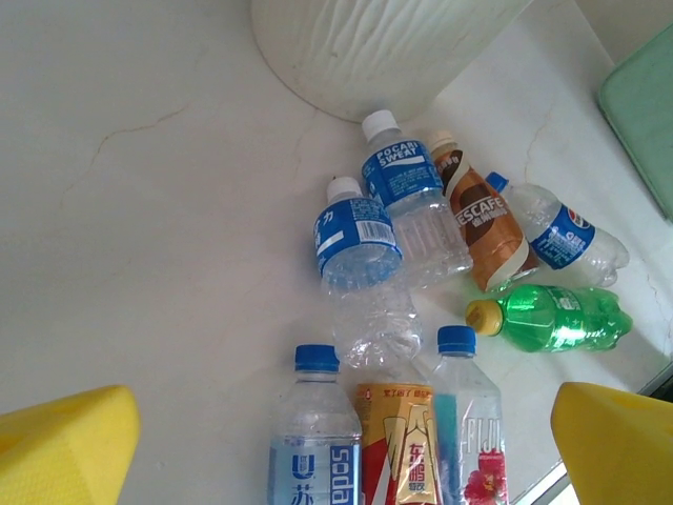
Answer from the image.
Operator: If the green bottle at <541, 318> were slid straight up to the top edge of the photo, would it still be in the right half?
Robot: Yes.
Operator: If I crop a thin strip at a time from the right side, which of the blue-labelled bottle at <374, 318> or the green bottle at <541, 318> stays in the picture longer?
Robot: The blue-labelled bottle.
